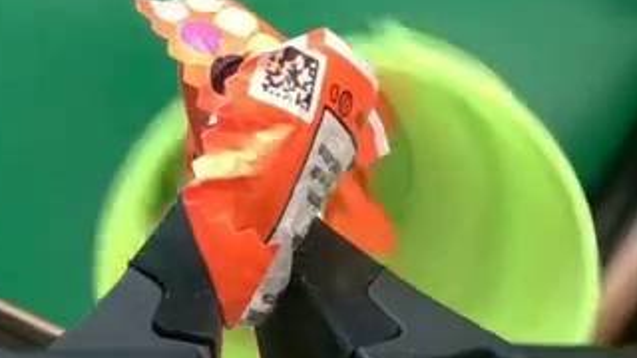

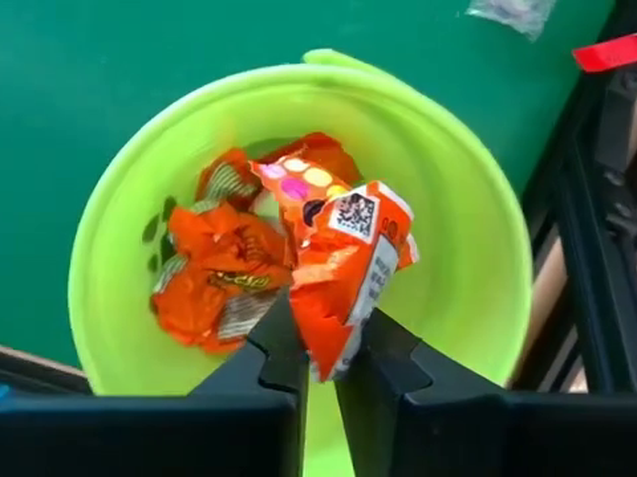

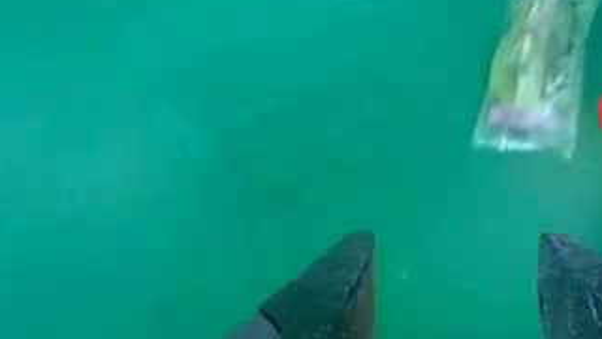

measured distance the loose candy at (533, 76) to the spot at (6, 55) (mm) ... 195
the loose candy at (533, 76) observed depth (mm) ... 228
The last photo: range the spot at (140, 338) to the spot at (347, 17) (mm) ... 149
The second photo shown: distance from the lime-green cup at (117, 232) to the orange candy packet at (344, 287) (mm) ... 98
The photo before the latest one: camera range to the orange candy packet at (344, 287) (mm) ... 77
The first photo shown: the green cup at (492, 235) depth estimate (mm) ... 258
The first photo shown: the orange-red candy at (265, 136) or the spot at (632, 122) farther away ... spot at (632, 122)
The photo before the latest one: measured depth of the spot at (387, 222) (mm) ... 82
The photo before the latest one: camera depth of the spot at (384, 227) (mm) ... 81
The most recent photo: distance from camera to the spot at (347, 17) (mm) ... 233
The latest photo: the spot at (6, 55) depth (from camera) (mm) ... 244
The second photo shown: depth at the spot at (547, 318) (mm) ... 282
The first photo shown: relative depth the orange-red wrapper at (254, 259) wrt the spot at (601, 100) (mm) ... -245
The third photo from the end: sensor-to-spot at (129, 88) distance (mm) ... 287
